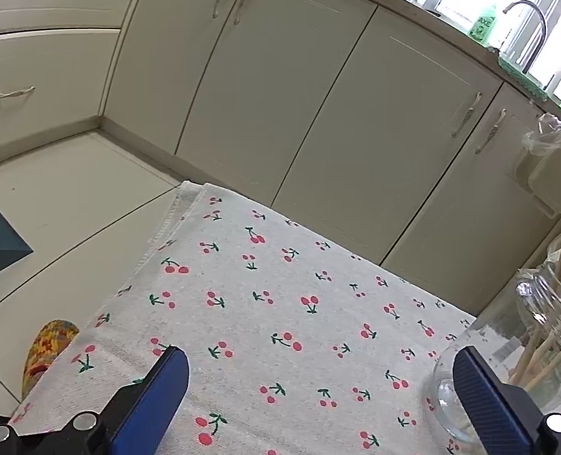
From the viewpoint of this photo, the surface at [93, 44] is 34.5 inches away.
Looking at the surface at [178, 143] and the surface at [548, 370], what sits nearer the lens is the surface at [548, 370].
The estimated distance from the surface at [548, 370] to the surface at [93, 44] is 49.4 inches.
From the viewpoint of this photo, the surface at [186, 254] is 8.5 inches away.
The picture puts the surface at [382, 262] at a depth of 39.9 inches.
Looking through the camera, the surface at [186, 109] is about 39.9 inches away.
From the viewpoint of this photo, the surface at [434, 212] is 34.9 inches away.
